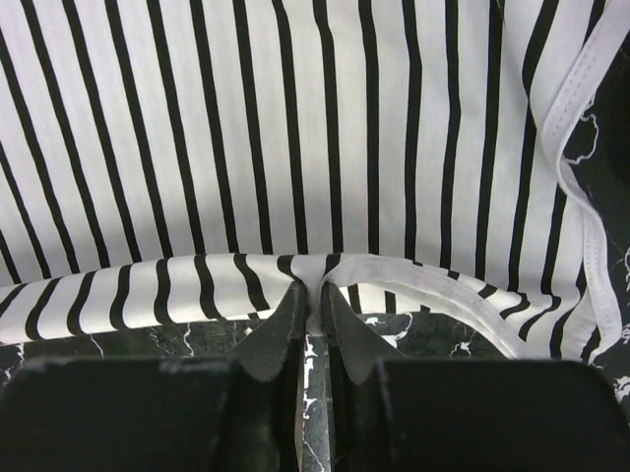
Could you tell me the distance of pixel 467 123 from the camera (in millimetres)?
175

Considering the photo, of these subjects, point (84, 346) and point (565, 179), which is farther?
point (84, 346)

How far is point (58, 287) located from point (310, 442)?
18.3cm

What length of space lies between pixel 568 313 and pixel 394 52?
6.29 inches

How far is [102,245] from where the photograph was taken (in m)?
0.208

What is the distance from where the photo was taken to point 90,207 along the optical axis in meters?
0.200

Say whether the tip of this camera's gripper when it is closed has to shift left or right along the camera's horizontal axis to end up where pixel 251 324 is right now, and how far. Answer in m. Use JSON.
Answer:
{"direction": "left", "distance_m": 0.036}

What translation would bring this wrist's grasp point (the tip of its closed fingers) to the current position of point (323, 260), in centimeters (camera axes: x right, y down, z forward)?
(0.4, -1.0, 3.8)

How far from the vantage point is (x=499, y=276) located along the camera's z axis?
20.2cm

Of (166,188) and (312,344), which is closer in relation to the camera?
(166,188)

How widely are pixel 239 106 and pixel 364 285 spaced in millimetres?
105

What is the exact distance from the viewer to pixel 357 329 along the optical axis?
0.314 feet

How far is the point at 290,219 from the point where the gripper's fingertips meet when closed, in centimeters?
5.8

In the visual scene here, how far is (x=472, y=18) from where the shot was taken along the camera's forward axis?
0.159 m

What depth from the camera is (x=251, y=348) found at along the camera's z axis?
8.4cm

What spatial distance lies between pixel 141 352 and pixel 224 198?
0.115 metres

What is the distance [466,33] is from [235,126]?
109mm

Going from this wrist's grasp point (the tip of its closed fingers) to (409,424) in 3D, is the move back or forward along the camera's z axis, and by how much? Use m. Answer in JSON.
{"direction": "back", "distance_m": 0.116}

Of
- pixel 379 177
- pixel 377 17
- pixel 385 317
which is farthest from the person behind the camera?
pixel 385 317

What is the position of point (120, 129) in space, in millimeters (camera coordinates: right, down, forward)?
(-96, -54, 185)

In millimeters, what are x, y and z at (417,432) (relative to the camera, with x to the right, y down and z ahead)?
(8, 16, 32)

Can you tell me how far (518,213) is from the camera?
0.189 meters

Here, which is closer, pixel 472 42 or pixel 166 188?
pixel 472 42

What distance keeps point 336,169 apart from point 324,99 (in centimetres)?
3.3

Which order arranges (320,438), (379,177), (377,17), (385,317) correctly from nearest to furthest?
(377,17) < (379,177) < (385,317) < (320,438)

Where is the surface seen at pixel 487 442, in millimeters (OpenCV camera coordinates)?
(13, 16, 30)

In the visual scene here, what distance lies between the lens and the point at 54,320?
202mm
